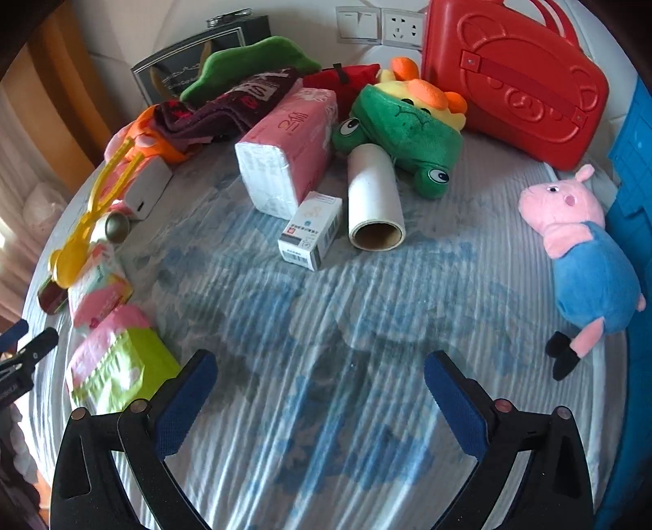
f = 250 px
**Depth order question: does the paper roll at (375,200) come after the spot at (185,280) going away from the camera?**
no

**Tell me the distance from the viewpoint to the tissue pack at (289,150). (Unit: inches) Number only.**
6.6

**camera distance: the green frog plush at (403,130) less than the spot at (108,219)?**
yes

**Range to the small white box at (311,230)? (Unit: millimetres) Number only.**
195

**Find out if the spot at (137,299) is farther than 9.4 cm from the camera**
yes

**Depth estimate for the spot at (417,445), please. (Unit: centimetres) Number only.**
14.1

